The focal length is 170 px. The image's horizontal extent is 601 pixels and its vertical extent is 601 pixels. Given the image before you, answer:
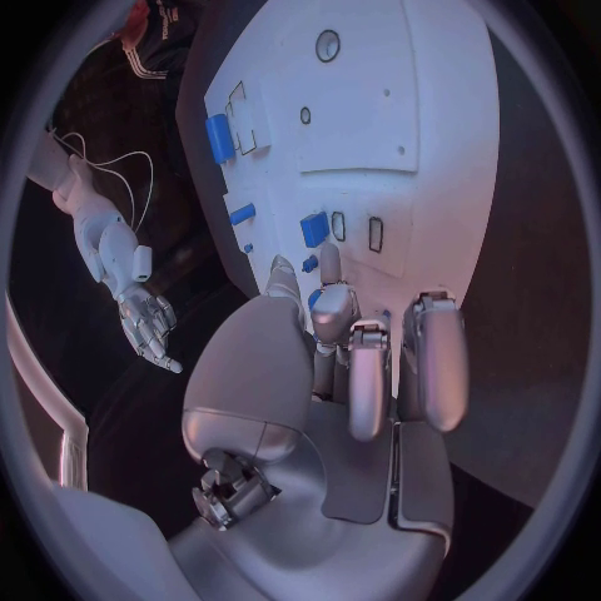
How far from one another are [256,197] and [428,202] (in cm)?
21.0

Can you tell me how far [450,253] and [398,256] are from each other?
0.040m

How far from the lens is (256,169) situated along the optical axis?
20.3cm

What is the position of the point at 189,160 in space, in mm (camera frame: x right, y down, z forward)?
(-383, -376, 418)

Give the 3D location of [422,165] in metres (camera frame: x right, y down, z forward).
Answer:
(0.076, -0.070, 0.080)

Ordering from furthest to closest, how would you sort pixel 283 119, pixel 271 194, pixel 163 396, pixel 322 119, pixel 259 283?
pixel 163 396 > pixel 259 283 > pixel 271 194 > pixel 283 119 > pixel 322 119

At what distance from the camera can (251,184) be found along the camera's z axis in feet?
0.749

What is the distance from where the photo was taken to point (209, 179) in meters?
0.360

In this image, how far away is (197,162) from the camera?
0.373 meters

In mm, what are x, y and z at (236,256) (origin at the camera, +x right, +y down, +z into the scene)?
(-196, -104, 460)

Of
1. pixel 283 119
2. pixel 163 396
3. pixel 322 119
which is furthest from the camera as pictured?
pixel 163 396

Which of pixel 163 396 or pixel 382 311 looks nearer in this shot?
pixel 382 311

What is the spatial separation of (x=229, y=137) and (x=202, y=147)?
21.6cm

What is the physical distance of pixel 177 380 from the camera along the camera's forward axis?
604 millimetres

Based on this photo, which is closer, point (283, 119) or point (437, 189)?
point (437, 189)

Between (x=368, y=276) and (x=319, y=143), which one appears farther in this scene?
(x=368, y=276)

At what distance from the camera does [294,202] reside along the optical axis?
0.181m

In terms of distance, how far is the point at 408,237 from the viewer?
11.0 cm

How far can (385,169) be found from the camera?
10.0 cm

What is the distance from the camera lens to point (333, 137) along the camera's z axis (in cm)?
10.7

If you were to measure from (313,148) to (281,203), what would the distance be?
86 mm

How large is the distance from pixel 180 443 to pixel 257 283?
558 mm

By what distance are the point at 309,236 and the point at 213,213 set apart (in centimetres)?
45.5
